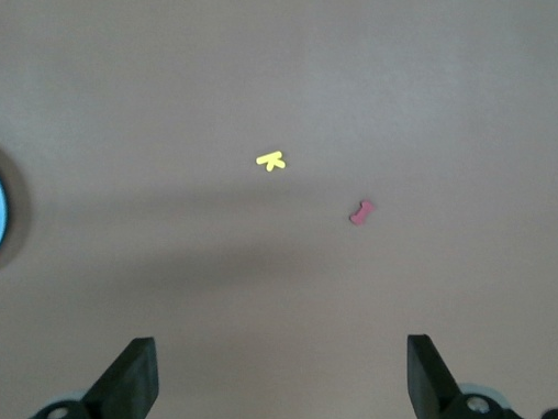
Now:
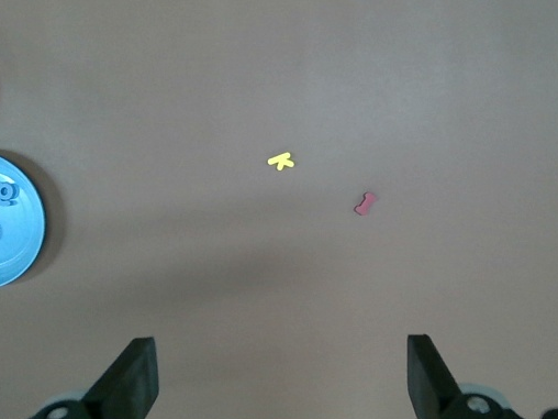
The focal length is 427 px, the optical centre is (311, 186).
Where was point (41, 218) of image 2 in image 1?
[2, 208]
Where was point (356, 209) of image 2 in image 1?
[351, 218]
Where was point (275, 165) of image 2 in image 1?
[264, 165]
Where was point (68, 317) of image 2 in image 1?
[31, 317]
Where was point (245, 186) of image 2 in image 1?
[230, 186]
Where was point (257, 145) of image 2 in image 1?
[246, 142]
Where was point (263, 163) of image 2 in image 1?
[251, 162]
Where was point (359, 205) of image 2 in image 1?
[355, 213]
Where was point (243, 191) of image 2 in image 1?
[227, 192]
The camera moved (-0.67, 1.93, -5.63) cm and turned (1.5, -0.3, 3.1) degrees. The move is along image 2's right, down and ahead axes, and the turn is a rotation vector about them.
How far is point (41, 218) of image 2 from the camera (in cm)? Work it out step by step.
In image 1: (2, 208)
Lens distortion: small
Corrected for the turn = (2, 208) rotated by (-1.5, 0.3, -3.1) degrees = (7, 236)
Parallax in x = 7 - 41 = -34 px
Pixels from centre = 7 - 311 = -304 px
Depth = (focal length * move right - pixels from centre * move ahead) / parallax = (427 * (-0.67) - (-304) * (-5.63)) / (-34) = (-286.09 - 1711.52) / (-34) = -1997.61 / (-34) = 58.8 cm
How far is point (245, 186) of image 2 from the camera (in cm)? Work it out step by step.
In image 1: (230, 186)
Lens distortion: small
Corrected for the turn = (230, 186) rotated by (-1.5, 0.3, -3.1) degrees = (233, 201)
Parallax in y = 201 - 186 = 15 px
Pixels from centre = 201 - 186 = 15 px
Depth = (focal length * move down - pixels from centre * move ahead) / parallax = (427 * 1.93 - 15 * (-5.63)) / 15 = (824.11 - (-84.45)) / 15 = 908.56 / 15 = 60.6 cm
